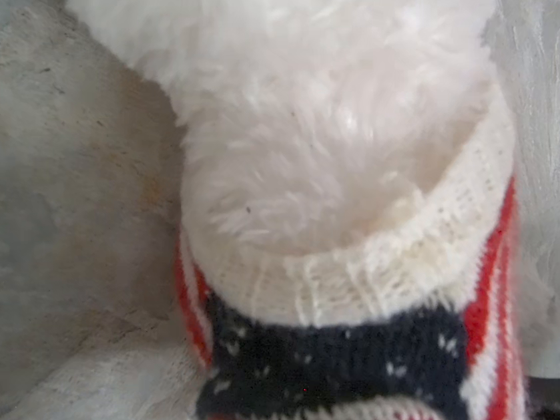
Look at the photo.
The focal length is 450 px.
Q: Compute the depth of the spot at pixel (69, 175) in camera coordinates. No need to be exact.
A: Approximately 13 cm.
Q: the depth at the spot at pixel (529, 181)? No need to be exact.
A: The spot at pixel (529, 181) sits about 38 cm away.
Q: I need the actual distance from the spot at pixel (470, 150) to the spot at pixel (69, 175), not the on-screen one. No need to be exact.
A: approx 11 cm
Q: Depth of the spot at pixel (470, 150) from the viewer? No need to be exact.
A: Looks like 8 cm.
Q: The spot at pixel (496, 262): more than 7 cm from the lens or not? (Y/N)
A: Y.
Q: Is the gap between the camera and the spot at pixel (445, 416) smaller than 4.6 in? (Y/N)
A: Y.
